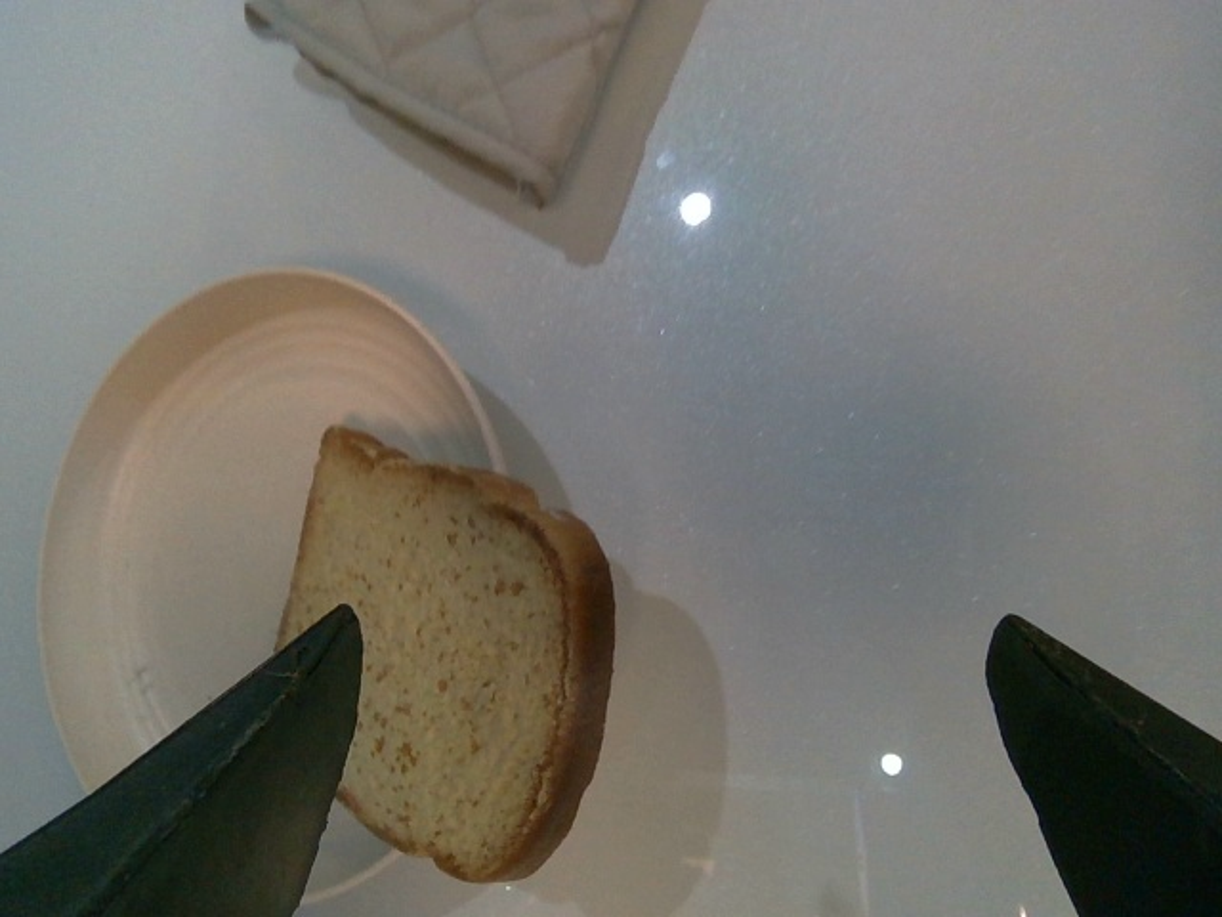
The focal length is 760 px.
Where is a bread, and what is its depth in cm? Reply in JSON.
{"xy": [459, 652], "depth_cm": 20.7}
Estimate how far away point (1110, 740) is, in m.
0.079
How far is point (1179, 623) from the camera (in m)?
0.203
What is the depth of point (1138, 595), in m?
0.207
